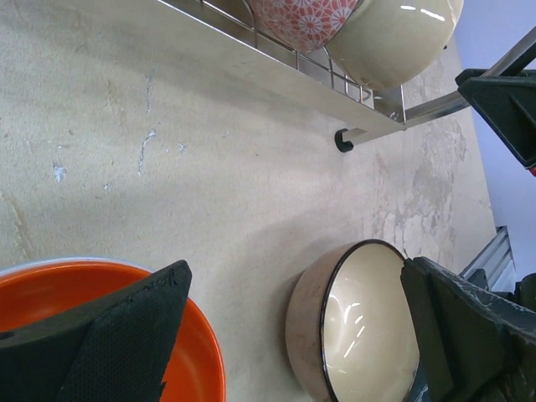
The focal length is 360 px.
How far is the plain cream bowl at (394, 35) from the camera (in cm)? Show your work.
Real size ≈ 8.4 cm
Edges: (327, 44), (445, 44)
Size in pixels = 445 - 327 = 118 px
Distance from the camera = focal length · real size / size in pixels = 360 · 8.4 / 118 = 25.6 cm
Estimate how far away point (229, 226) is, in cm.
25.2
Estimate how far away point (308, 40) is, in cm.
24.0
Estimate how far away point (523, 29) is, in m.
0.64
